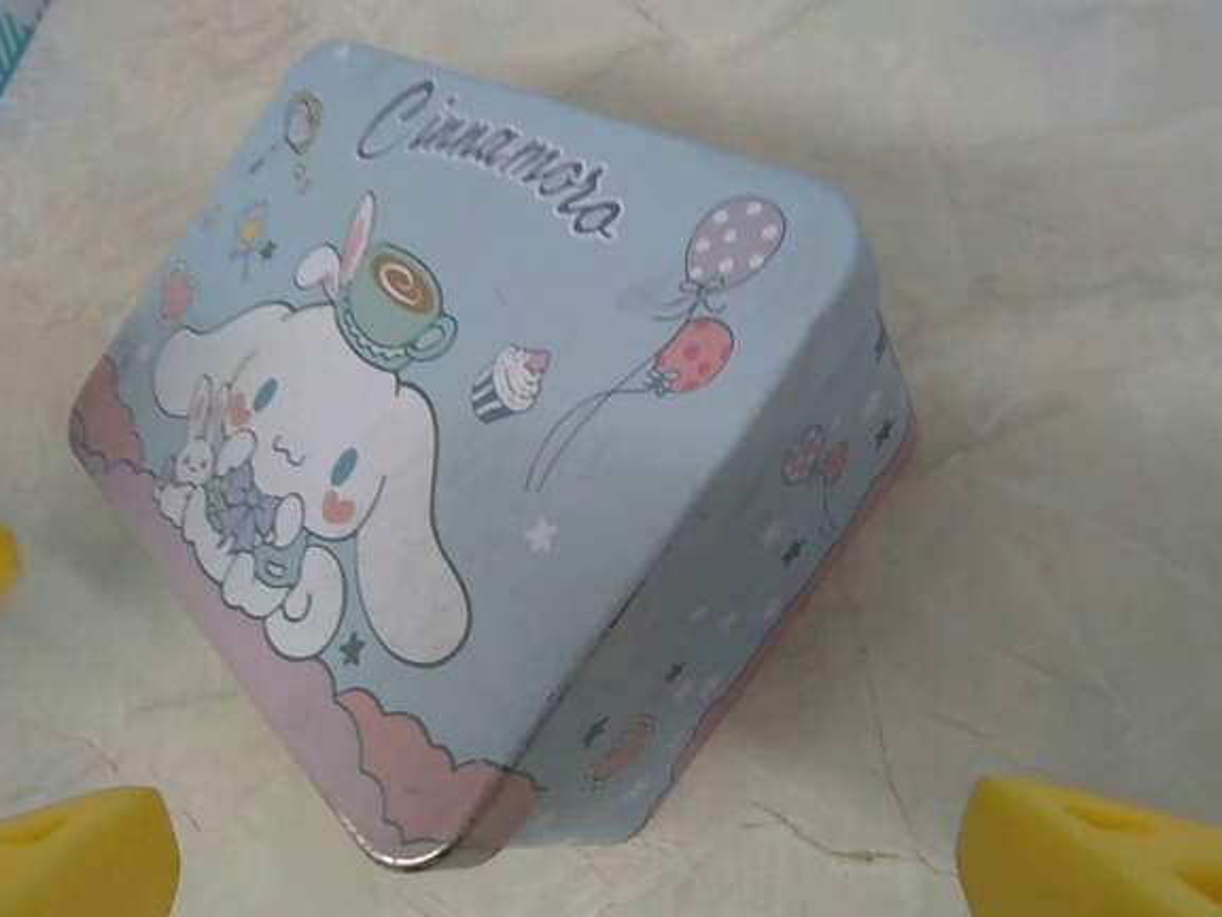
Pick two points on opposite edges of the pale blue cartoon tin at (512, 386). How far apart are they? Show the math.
Actual span ~ 12.7 cm
Edge pixels: (274, 727), (683, 143)
Span in the image = sqrt((683 - 274)**2 + (727 - 143)**2) = 713 px
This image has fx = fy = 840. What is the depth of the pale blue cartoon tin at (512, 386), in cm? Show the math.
Depth = focal length * actual span / span in the image = 840 * 12.7 / 713 = 15.0 cm
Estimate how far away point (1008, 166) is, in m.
0.192
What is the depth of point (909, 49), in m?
0.215
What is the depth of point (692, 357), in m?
0.129
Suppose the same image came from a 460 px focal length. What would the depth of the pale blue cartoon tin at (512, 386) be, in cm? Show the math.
Depth = focal length * actual span / span in the image = 460 * 12.7 / 713 = 8.2 cm
